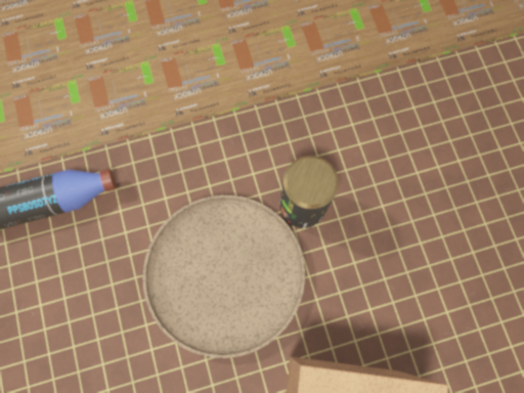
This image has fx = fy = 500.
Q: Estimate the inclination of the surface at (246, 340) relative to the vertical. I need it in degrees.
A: 64°
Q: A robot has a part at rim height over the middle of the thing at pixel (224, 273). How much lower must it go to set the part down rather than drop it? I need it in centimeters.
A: 1.8 cm
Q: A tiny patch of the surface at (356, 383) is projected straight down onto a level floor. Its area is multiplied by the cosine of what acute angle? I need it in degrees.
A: 0°
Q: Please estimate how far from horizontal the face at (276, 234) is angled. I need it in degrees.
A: 24°
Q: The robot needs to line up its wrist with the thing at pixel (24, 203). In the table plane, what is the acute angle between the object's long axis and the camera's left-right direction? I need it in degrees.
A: 16°
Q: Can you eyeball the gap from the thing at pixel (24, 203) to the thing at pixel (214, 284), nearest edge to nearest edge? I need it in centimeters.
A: 8.3 cm
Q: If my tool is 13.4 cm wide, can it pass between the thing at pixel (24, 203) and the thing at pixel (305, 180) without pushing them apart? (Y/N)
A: Y
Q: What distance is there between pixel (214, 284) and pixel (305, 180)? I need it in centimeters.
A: 19.9 cm
